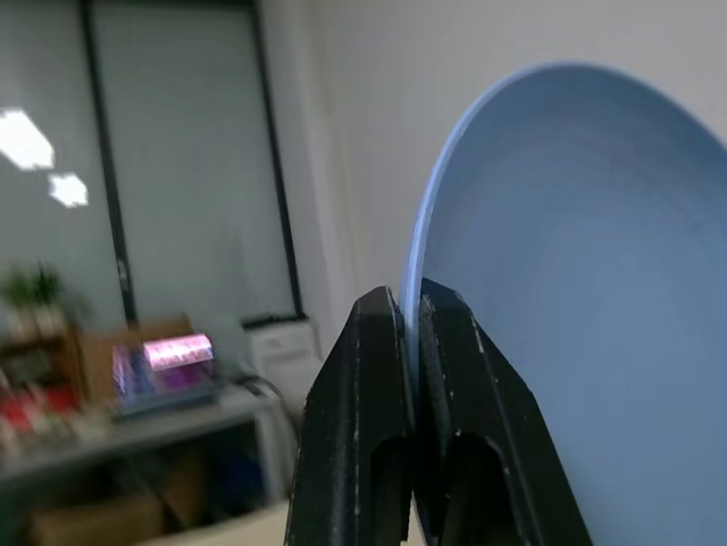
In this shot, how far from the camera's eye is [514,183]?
0.133 metres

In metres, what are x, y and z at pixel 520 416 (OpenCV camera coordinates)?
(0.023, 0.020, 0.063)

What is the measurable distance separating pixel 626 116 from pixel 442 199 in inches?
3.53

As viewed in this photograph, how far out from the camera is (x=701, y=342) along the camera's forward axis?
0.506 feet

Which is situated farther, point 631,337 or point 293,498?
point 631,337

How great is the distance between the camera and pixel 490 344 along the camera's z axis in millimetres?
71

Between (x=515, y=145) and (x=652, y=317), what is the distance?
7.8 centimetres

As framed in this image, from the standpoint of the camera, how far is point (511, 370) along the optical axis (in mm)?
68

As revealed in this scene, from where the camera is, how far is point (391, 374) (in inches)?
2.59

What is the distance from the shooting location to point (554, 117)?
0.139 metres

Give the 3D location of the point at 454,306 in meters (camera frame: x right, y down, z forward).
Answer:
(0.017, 0.006, 0.077)

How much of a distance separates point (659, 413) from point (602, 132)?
0.093 m

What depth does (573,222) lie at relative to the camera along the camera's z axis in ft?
0.481

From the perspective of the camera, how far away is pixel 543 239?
13.8 cm

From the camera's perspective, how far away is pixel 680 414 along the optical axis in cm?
14.0

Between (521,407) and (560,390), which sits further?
(560,390)

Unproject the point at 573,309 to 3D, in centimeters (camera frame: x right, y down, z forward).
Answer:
(6.6, 1.1, 13.7)

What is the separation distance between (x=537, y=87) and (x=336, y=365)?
0.104m

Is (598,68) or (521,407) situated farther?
(598,68)

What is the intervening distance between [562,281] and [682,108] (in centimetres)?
7.9
